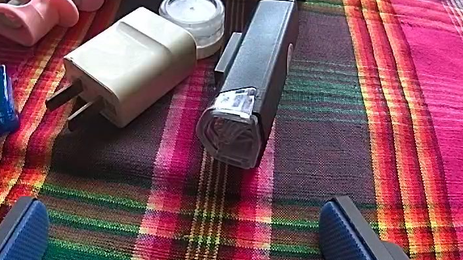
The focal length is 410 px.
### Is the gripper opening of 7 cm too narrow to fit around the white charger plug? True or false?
False

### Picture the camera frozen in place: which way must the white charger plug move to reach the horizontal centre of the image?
Right

